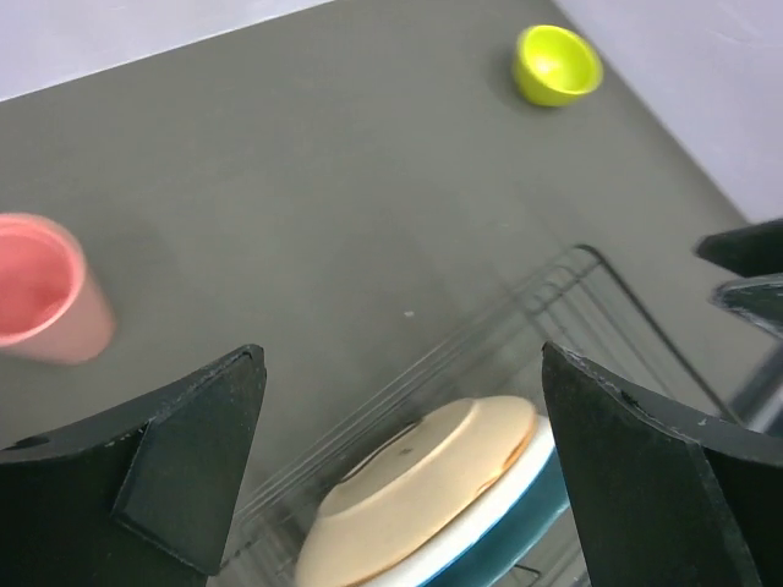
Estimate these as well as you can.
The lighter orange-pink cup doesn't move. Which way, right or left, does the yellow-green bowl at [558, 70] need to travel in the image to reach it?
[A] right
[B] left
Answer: [B]
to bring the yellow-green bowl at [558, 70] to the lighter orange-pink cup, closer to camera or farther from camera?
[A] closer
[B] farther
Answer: [A]
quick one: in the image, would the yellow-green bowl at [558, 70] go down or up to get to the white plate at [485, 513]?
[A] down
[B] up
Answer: [A]
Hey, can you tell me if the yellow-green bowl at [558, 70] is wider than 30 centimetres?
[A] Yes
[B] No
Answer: [B]
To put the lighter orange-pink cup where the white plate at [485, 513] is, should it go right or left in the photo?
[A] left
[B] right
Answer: [B]
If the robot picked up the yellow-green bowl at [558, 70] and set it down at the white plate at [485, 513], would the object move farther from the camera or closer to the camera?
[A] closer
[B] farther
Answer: [A]
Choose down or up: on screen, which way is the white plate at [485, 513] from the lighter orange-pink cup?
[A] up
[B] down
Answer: [B]
